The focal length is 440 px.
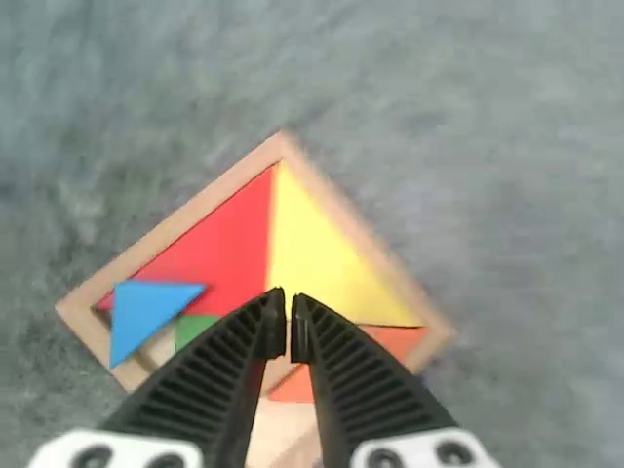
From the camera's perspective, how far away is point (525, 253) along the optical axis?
221 millimetres

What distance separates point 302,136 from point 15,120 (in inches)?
4.93

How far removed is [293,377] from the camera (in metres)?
0.190

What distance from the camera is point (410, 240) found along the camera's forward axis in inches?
8.38

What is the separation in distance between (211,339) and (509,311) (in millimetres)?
164

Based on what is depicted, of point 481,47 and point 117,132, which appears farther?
point 481,47

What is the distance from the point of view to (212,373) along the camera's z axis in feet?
0.307

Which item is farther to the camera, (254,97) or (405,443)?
(254,97)

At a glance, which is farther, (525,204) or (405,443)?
(525,204)

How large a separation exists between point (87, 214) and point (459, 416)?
19.3 centimetres

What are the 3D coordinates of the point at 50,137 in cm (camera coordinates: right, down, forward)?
(-11.8, -4.2, 19.2)

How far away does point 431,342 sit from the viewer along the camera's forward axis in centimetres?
20.2

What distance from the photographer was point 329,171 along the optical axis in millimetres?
209

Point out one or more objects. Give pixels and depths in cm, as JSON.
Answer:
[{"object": "tray", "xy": [176, 219], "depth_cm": 18.9}]

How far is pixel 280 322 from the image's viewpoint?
11.9 cm

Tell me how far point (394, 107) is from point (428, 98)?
1.8 centimetres

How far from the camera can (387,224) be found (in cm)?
21.2

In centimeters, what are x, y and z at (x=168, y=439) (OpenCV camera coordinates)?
(-2.7, 3.6, 7.7)
